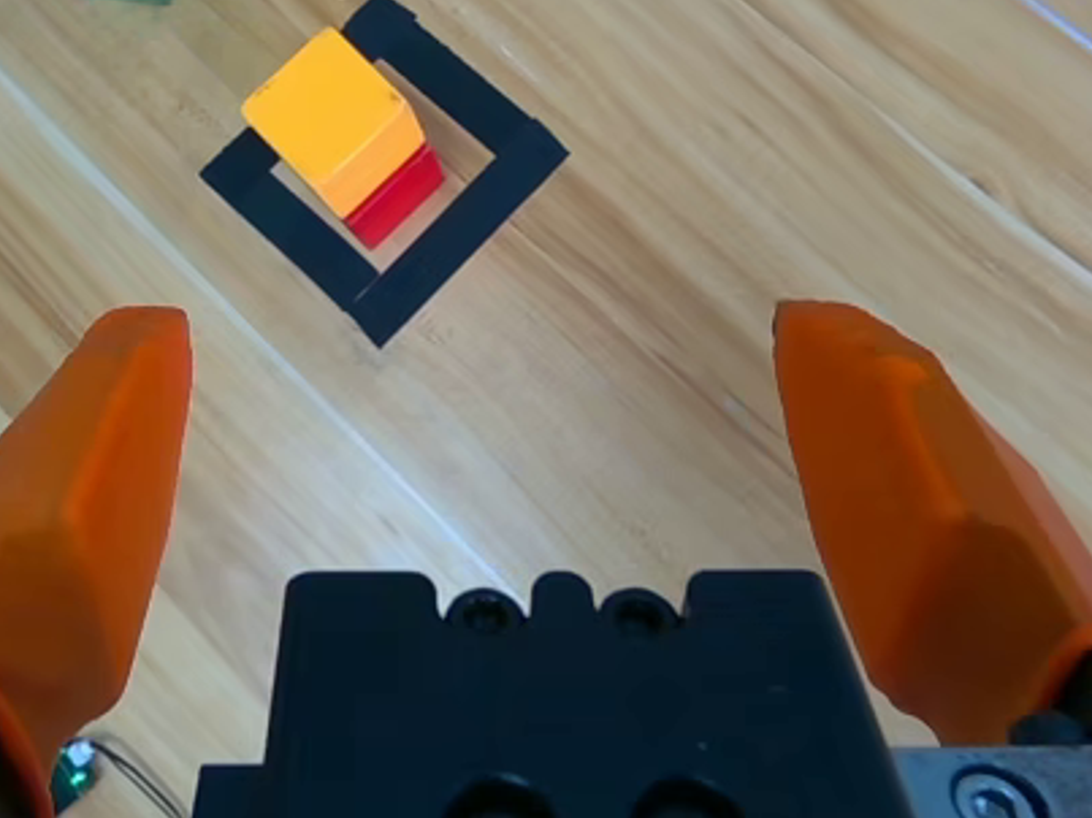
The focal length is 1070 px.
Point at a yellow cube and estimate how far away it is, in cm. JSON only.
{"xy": [337, 123], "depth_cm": 32.8}
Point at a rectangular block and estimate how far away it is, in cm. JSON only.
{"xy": [421, 177], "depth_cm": 37.8}
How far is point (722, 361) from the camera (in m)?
0.377
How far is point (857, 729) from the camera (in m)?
0.071
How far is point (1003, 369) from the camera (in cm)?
36.3
